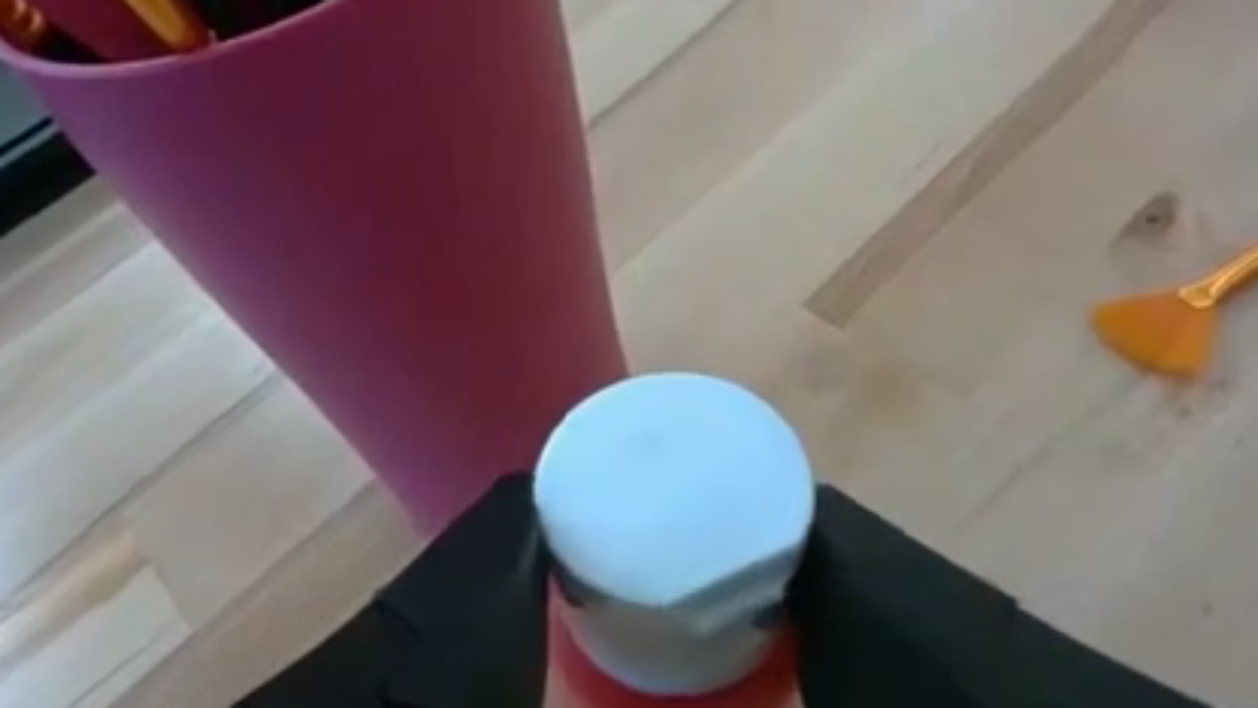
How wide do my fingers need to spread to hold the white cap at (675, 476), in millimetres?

25 millimetres wide.

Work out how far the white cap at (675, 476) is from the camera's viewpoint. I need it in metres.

Looks like 0.095 metres.

